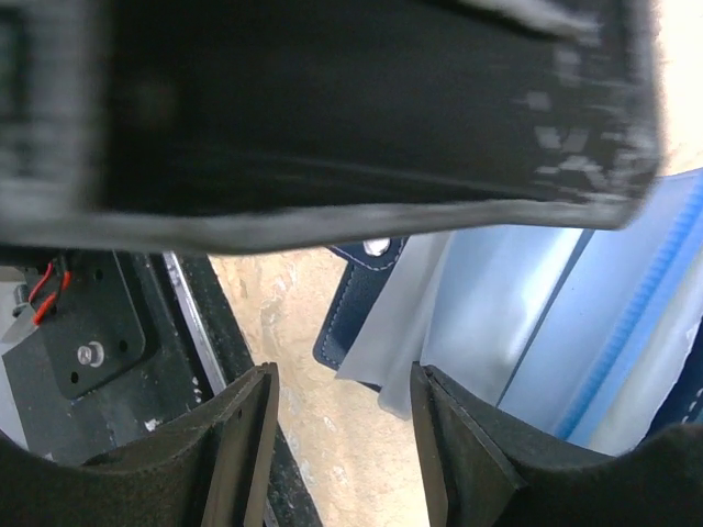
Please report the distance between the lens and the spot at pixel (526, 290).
0.166 m

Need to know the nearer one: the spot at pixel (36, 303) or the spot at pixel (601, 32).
the spot at pixel (601, 32)

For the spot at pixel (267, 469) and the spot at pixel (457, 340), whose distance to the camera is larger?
the spot at pixel (457, 340)

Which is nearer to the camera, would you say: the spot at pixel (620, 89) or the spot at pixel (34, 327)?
the spot at pixel (620, 89)

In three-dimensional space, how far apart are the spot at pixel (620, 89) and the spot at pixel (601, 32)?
0.009 m

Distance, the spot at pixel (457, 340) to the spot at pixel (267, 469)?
0.085 m

